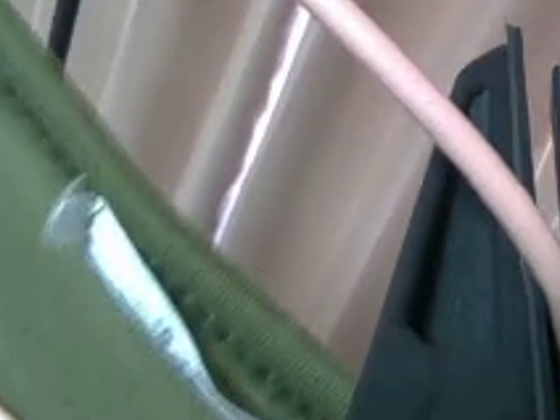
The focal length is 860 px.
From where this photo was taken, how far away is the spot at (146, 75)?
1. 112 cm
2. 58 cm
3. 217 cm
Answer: 1
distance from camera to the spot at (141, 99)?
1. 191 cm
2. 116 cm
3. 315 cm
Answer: 2
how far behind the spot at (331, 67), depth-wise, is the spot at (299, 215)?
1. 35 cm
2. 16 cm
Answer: 2
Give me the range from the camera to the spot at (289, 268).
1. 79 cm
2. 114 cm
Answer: 2
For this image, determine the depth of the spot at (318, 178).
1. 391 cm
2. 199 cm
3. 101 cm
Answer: 3
